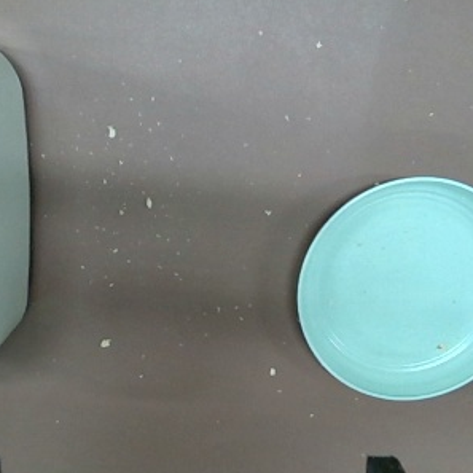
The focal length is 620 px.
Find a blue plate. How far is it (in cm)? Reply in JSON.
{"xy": [416, 276], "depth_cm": 53.6}
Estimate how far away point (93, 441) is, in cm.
57.1
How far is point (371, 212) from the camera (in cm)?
52.0
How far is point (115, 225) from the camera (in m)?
0.524
